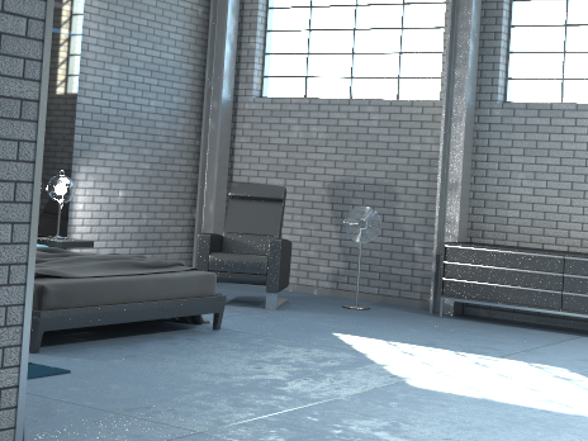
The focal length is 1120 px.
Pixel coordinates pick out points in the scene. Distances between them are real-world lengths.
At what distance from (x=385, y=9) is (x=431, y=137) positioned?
149 centimetres

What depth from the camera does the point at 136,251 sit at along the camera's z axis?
448 inches

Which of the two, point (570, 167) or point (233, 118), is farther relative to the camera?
point (233, 118)

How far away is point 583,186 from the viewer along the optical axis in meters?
10.1

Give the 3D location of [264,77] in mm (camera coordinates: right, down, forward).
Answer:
(-323, -1546, 12108)

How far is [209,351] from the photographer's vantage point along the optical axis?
739 centimetres

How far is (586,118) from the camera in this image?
10047 mm

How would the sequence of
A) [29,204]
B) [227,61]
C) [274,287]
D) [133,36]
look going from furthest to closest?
[227,61]
[133,36]
[274,287]
[29,204]

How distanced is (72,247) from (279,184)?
284cm

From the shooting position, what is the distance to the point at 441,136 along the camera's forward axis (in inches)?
413

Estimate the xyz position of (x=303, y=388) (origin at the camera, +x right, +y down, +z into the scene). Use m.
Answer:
(0.05, 0.93, 6.33)

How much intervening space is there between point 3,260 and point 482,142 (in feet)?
24.0

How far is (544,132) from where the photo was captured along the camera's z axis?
404 inches

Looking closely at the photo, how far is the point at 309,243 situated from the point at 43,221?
287cm

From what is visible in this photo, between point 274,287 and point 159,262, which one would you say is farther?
point 274,287

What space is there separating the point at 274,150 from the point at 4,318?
8.06 m

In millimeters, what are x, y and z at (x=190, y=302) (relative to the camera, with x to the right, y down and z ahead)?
(-738, 580, 8063)

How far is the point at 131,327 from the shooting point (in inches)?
325

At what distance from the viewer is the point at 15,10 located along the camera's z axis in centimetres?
382

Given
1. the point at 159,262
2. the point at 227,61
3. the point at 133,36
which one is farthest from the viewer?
the point at 227,61

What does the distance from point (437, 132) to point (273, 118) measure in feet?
6.30

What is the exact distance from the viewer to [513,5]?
10604mm

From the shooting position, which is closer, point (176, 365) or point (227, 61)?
point (176, 365)
